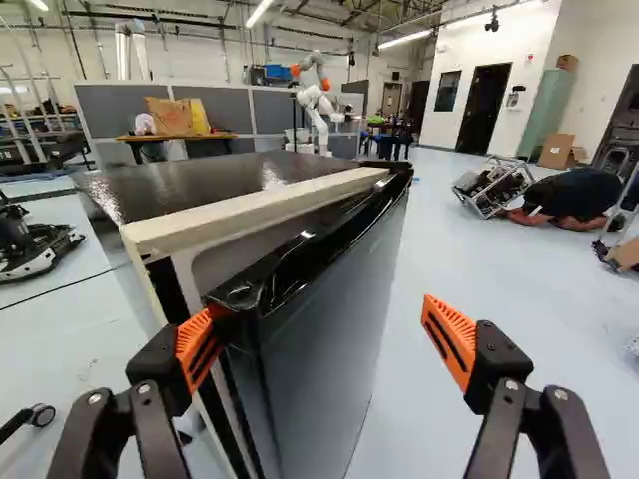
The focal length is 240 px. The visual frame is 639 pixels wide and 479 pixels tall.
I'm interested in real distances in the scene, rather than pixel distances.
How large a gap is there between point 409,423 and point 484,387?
0.84 meters

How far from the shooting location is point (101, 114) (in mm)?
2202

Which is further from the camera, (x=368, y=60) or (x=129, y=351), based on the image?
(x=368, y=60)

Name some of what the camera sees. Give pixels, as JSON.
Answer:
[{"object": "ajar black door", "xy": [319, 329]}]

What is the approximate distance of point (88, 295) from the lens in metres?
1.26

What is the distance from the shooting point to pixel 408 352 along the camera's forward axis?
100.1cm

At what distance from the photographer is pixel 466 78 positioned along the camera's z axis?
594.8cm

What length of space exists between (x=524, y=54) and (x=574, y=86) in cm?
124.5

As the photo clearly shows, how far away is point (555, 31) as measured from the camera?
4359 mm

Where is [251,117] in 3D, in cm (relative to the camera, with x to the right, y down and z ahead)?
(-96.3, -163.1, 290.2)

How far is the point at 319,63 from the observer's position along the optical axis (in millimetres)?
3356

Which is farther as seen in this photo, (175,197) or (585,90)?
(585,90)

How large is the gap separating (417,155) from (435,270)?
18.746ft

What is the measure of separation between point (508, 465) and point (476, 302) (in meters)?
1.46

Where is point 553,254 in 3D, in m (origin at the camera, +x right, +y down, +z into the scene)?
(1.754, 0.039, 1.831)

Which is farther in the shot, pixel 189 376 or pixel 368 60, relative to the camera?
pixel 368 60

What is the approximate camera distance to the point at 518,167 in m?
2.21

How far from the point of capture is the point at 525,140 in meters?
5.30
